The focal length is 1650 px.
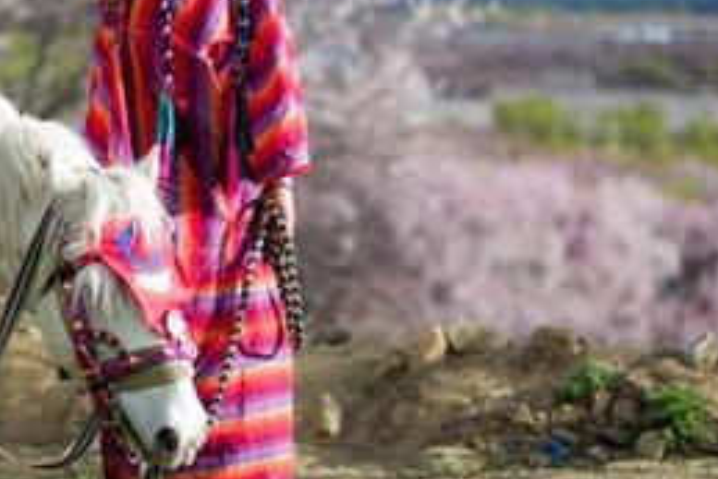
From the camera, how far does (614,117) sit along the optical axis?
35219mm

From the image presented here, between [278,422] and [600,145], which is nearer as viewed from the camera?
[278,422]

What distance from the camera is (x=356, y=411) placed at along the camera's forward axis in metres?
7.31

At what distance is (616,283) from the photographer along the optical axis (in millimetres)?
19673

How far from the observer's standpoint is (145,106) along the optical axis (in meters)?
4.05

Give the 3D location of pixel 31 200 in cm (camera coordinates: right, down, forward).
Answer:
(-75, -9, 371)

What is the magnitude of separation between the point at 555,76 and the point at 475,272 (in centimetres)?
4181

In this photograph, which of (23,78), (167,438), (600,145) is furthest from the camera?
(600,145)

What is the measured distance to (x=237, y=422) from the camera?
4186mm

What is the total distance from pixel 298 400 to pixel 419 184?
1078 cm

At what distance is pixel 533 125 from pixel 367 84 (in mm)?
17508

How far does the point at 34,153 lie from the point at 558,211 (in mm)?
17479

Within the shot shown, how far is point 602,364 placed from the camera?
7.05 m

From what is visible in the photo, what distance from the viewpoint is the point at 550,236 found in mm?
19451

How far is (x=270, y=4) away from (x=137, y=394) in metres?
1.12

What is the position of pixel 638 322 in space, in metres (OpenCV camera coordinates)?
(3.13, 0.92, 19.23)

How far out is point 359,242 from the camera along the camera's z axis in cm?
1760

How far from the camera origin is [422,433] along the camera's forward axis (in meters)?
6.97

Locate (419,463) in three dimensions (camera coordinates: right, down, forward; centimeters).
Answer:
(23, 87, 655)

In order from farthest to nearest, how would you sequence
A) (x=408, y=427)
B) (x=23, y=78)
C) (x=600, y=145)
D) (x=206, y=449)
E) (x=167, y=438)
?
(x=600, y=145) → (x=23, y=78) → (x=408, y=427) → (x=206, y=449) → (x=167, y=438)

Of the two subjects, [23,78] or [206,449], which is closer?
[206,449]

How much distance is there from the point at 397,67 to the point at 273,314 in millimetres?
12240

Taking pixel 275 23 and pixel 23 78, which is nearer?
pixel 275 23
